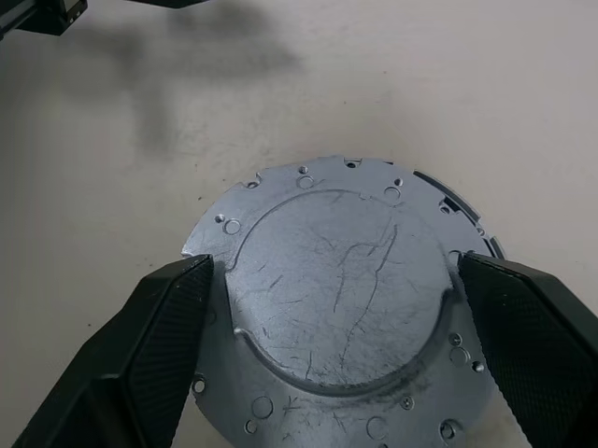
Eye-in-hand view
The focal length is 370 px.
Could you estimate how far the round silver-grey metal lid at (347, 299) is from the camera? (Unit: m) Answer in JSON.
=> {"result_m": 0.094}
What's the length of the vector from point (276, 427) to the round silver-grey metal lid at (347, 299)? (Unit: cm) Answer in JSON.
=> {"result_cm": 3.4}
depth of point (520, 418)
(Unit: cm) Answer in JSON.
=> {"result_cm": 7.2}
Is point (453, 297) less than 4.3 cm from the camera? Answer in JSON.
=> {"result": false}
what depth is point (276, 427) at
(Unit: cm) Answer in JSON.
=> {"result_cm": 8.3}
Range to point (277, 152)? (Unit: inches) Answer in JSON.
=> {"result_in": 6.0}
